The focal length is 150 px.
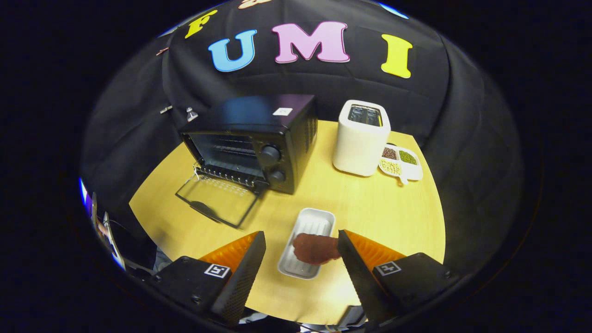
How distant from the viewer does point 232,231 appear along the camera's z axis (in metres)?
0.298

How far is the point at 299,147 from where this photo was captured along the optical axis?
1.044 feet

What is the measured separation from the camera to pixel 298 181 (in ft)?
1.172

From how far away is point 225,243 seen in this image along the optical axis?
0.900ft

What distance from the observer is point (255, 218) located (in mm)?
319

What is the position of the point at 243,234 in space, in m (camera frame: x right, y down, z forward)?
(-0.125, 0.155, 0.291)

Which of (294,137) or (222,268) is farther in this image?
(294,137)

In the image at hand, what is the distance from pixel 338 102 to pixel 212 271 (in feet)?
2.617

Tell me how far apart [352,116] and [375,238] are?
332 mm

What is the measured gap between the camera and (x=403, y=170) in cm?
37.3

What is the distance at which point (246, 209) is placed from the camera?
0.338m

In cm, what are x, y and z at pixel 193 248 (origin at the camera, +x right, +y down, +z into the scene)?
(-26.5, 21.6, 25.7)

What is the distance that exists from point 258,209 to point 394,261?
31.5cm

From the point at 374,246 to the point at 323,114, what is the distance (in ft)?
2.499

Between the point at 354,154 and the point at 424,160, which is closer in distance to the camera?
the point at 354,154

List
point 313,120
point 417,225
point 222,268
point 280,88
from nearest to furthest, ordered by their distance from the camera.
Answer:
point 222,268 → point 417,225 → point 313,120 → point 280,88

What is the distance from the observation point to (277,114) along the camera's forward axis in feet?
0.916

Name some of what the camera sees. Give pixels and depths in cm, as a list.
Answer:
- yellow wooden table (370, 203): 32.6 cm
